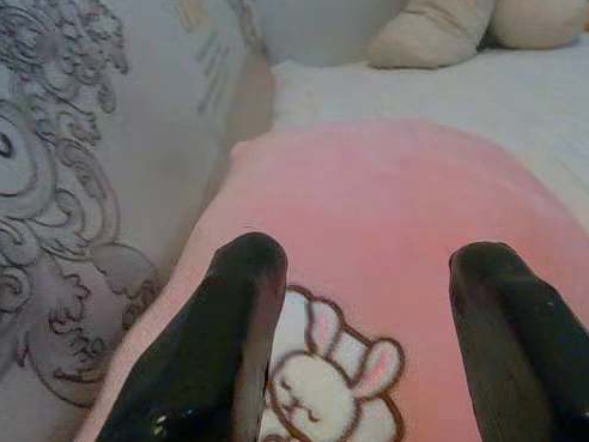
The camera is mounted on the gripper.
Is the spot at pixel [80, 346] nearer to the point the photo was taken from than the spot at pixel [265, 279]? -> no
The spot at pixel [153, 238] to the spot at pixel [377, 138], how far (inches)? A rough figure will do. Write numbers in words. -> seven inches
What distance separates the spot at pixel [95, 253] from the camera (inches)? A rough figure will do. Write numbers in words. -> ten inches
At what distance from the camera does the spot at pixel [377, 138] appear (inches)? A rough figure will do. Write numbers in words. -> fourteen inches
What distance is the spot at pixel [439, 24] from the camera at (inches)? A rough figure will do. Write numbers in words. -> forty inches
